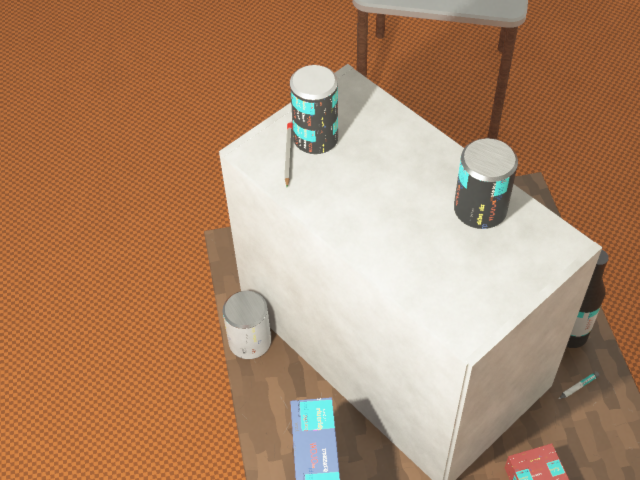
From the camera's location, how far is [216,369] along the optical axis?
2369mm

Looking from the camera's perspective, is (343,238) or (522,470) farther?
(522,470)

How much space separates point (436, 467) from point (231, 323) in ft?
1.309

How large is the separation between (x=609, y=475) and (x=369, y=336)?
1.556ft

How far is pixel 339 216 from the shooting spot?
4.440 ft

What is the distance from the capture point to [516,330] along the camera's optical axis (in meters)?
1.257

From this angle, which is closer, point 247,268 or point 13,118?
point 247,268

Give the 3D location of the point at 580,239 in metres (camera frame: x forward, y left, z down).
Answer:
(1.322, -0.353, -0.001)

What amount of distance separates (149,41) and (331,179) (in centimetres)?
183.7

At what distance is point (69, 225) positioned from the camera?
8.656 feet

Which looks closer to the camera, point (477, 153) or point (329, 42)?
point (477, 153)

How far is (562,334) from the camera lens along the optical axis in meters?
1.459

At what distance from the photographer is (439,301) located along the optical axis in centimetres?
126.8

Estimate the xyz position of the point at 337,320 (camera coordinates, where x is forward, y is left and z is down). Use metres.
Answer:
(1.452, -0.026, 0.120)

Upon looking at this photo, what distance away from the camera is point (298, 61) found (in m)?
2.995

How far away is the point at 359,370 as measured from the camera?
59.21 inches

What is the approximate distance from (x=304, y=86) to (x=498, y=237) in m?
0.335
